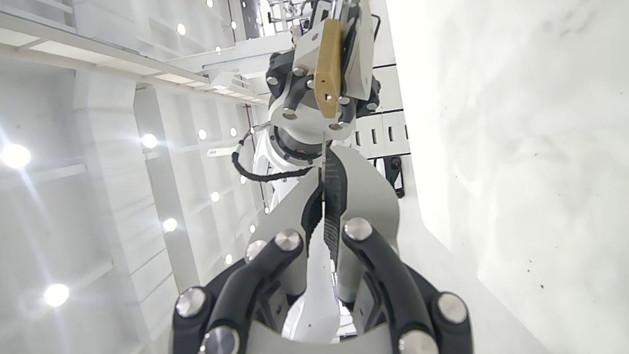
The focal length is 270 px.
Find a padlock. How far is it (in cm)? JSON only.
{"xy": [328, 67], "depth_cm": 16.4}
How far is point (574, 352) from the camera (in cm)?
20.8
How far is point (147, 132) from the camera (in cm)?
445.8
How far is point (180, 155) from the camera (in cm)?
512.5
